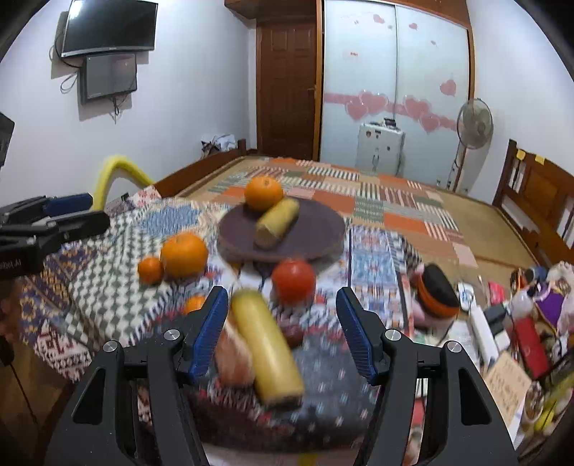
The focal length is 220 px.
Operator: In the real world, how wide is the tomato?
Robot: Around 46 mm across.
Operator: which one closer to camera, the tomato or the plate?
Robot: The tomato is nearer the lens.
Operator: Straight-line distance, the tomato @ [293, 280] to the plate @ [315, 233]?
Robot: roughly 133 mm
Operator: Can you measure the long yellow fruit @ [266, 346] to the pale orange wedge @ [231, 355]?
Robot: Roughly 36 mm.
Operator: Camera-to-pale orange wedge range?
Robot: 133 mm or so.
